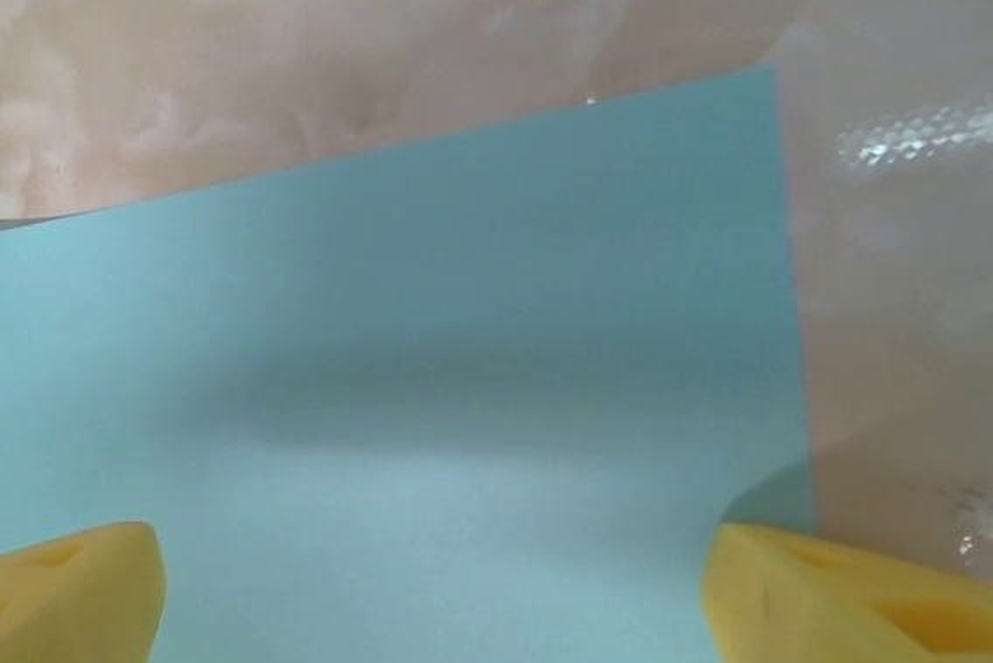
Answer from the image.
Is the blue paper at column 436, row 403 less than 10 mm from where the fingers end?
no
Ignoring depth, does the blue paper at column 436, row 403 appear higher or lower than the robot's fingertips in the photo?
higher
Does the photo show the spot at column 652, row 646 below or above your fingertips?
below
